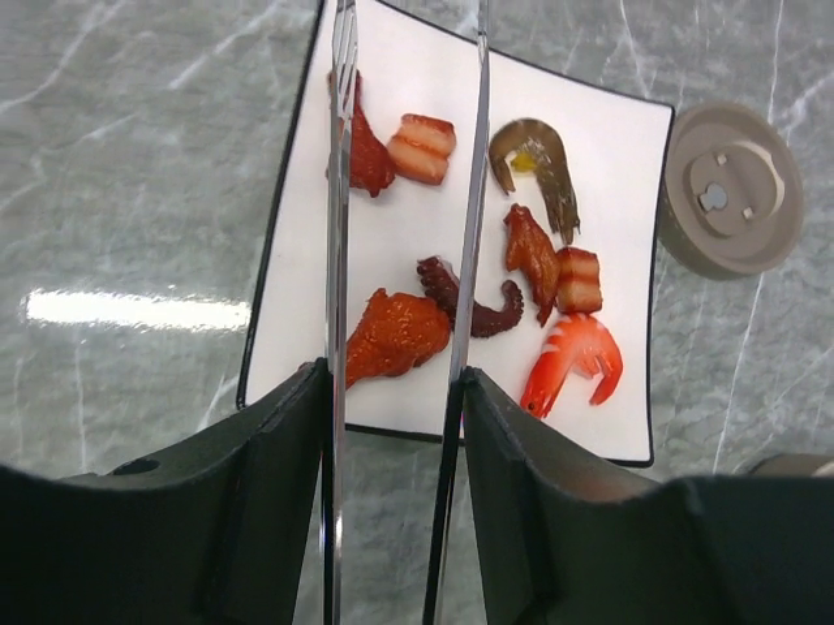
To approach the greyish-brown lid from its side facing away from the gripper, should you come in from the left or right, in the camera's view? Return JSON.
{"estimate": "right"}

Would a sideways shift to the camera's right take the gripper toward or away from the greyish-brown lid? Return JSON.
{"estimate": "toward"}

